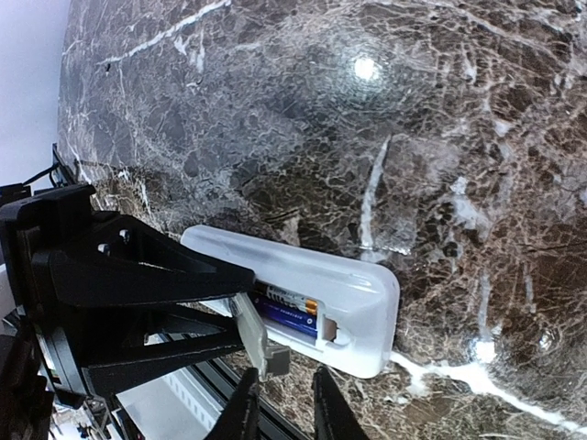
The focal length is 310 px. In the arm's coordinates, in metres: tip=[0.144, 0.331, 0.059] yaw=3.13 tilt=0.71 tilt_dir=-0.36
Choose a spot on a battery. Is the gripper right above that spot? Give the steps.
Battery: pixel (288, 298)
Going straight down, the gripper lands at: (333, 340)
Error right in the picture ≈ -0.025 m
Error up in the picture ≈ 0.011 m
Picture right, in the arm's axes = (cos(yaw), sin(yaw)) = (cos(3.13), sin(3.13)) = (-1.000, 0.012)
Picture up, in the arm's axes = (-sin(yaw), cos(yaw)) = (-0.012, -1.000)
Move = error right * picture right + error up * picture up = -0.025 * (-1.000, 0.012) + 0.011 * (-0.012, -1.000) = (0.025, -0.011) m
Goal = tip + move = (0.144, 0.331) + (0.025, -0.011) = (0.169, 0.320) m
Length of the move = sqrt(0.025^2 + (-0.011)^2) = 0.027 m
Lined up (within 0.02 m)? 0.027 >= 0.02, so no
